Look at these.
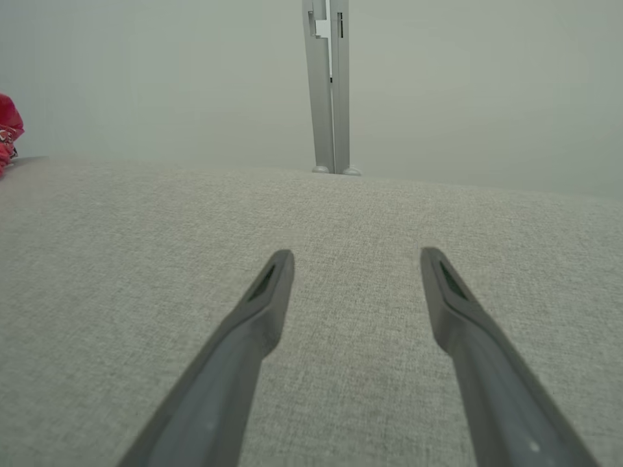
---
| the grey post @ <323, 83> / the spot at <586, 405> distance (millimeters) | 574 |
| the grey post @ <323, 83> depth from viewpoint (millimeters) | 570 |
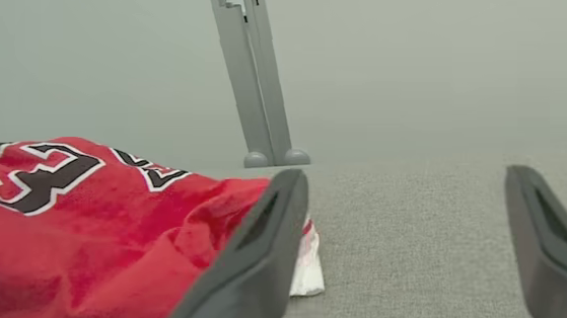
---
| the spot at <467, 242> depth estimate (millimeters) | 318 |
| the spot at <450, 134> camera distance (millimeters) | 740 |
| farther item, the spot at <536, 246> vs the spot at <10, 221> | spot at <10, 221> |
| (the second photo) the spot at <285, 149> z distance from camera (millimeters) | 818 |
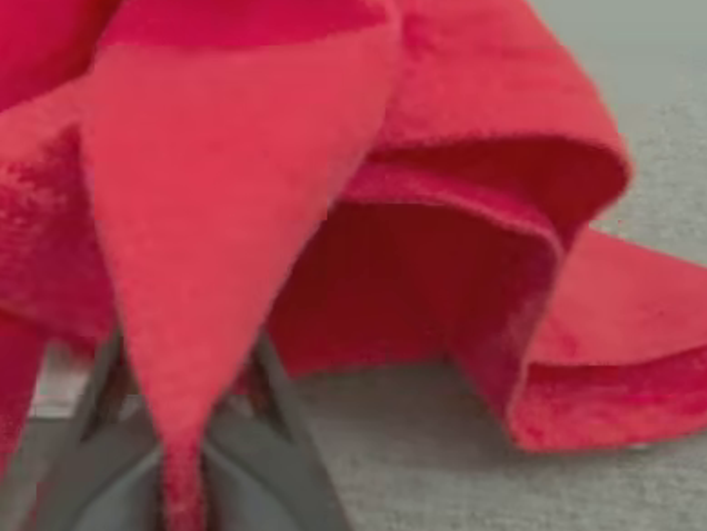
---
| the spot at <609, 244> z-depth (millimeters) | 225 |
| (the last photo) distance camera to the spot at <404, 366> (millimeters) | 194 |
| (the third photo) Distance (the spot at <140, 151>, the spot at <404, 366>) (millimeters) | 103 |
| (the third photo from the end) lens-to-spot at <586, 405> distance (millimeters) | 113 |
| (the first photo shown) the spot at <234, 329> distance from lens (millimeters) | 77 |
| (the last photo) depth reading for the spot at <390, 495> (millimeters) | 171 |
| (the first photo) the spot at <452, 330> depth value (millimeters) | 79 |
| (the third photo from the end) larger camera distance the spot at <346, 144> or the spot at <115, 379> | spot at <346, 144> |
